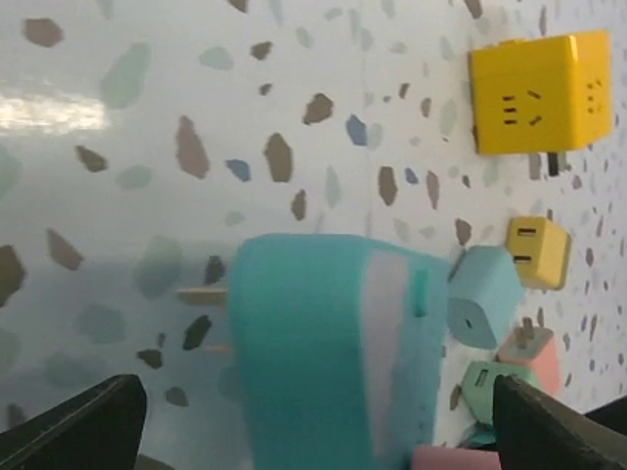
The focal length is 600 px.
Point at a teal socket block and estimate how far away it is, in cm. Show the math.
Location: (484, 287)
Opposite edges: (465, 344), (500, 247)
Size in the image = √((500 - 465)² + (344 - 247)²) = 103 px
Physical size ≈ 5.8 cm
Distance from the camera = focal length × physical size / size in the image = 600 × 5.8 / 103 = 33.8 cm
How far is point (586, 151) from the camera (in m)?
0.49
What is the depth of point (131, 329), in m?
0.19
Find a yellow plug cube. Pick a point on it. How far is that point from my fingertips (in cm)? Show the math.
Where the fingertips would meet: pixel (315, 388), depth ≈ 14.8 cm
Yellow plug cube: pixel (543, 94), depth ≈ 31.4 cm
Forward = object depth - fingertip depth = 31.4 - 14.8 = 16.6 cm
Right of the fingertips ≈ 11.0 cm
Down from the fingertips ≈ -12.6 cm
Straight-line distance = √(forward² + right² + down²) = √(16.6² + 11.0² + (-12.6)²) = 23.6 cm
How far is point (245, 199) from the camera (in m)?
0.22
